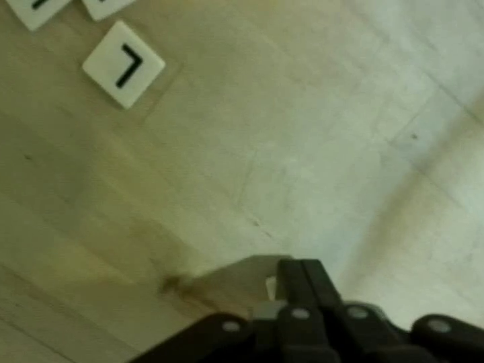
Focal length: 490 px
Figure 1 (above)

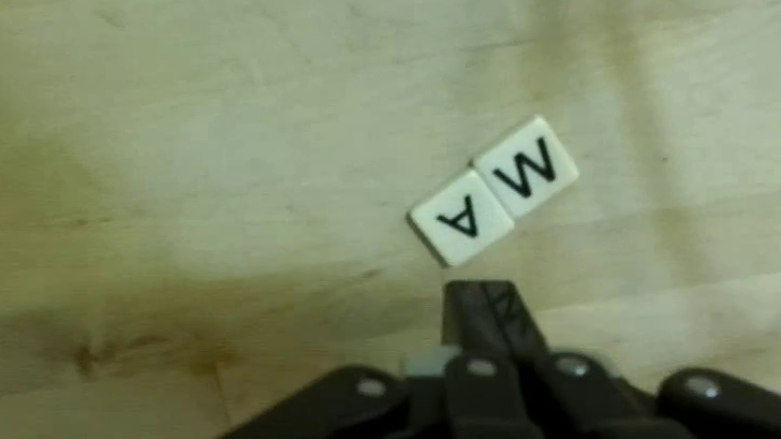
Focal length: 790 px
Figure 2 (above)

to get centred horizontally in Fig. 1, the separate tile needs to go right.
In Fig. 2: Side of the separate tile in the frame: right.
